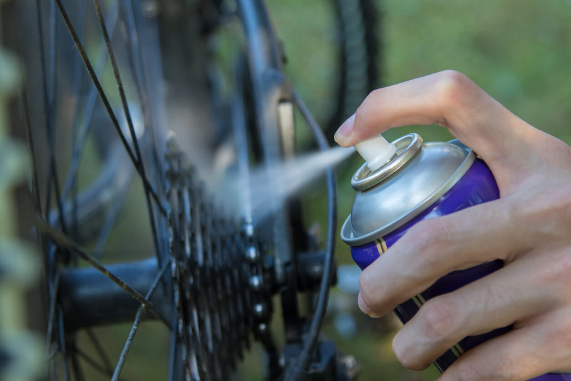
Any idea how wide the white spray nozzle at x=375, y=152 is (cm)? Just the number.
1.5
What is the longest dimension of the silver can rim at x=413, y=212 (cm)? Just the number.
6.3
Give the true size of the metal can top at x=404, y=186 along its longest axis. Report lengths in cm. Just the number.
6.3
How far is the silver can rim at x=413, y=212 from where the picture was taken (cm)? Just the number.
29.7
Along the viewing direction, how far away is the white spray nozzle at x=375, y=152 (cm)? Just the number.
31.6
